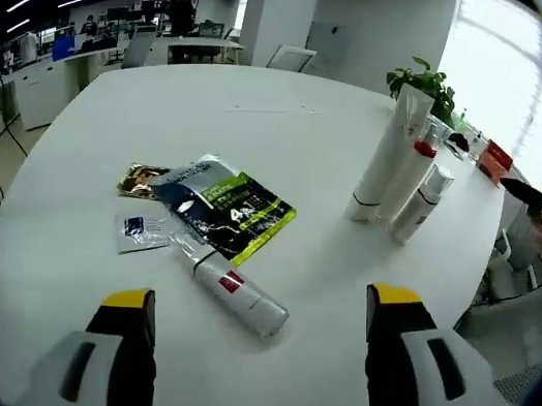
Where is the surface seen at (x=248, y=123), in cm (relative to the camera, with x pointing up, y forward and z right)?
(16.5, 43.3, -4.6)

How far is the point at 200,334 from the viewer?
0.497 ft

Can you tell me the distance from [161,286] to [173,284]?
0.011 meters

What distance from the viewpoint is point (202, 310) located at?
0.167 meters

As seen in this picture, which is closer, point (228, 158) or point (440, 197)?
point (440, 197)

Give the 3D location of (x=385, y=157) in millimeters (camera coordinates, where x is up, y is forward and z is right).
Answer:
(49, 218, 129)

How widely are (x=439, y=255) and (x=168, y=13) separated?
4.754 metres

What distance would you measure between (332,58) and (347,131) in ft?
10.280

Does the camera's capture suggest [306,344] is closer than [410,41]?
Yes

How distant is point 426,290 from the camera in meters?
0.220

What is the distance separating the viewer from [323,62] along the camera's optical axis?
295.3 centimetres

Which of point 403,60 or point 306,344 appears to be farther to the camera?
point 403,60

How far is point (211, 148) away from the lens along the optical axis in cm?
34.0

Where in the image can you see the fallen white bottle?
(236,292)

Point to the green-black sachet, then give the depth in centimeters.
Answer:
[231,213], 24.7 centimeters

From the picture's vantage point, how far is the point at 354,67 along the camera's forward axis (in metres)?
2.510

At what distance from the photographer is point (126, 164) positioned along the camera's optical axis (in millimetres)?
270

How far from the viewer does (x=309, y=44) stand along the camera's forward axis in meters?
3.054

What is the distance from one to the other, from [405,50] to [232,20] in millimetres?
4851
